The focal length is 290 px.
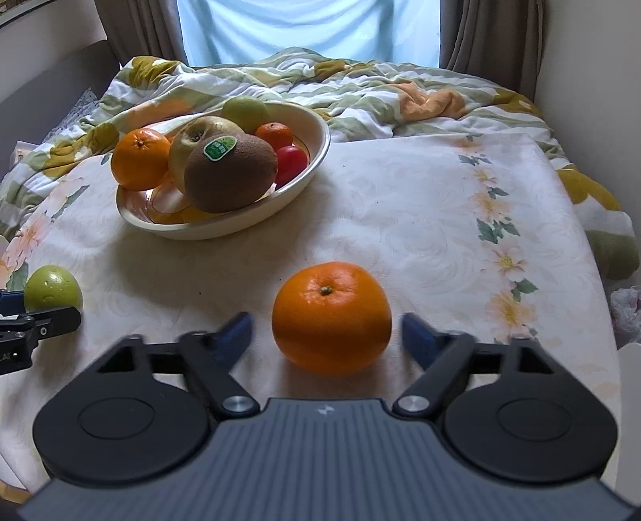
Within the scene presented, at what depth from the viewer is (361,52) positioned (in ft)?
3.910

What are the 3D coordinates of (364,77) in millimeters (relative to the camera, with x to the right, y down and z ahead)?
(131, -542, 847)

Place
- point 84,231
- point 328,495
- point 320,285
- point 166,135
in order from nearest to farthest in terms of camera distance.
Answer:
point 328,495 → point 320,285 → point 84,231 → point 166,135

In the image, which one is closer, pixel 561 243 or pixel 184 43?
pixel 561 243

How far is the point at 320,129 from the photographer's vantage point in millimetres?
240

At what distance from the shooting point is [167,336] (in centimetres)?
16.1

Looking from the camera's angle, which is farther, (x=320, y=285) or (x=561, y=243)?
(x=561, y=243)

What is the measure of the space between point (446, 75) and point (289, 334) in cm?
114.4

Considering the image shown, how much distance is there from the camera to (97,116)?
801 millimetres

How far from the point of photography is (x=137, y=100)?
0.839 m

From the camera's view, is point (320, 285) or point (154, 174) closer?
point (320, 285)

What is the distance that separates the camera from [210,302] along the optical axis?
0.176m

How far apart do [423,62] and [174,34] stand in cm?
122.4

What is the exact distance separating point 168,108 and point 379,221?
2.819 feet

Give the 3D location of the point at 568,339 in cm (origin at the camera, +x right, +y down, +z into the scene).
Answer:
(15.0, 5.7, 13.0)

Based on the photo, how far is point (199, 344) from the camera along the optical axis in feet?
0.279

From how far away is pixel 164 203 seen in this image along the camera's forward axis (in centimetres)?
23.7

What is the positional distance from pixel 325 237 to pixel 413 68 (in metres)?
1.054

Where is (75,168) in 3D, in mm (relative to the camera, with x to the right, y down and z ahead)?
(-395, -123, 338)

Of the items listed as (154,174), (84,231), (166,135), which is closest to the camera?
(154,174)

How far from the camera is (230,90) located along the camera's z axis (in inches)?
31.57

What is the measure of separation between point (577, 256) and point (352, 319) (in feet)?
0.607

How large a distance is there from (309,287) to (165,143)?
0.189 meters
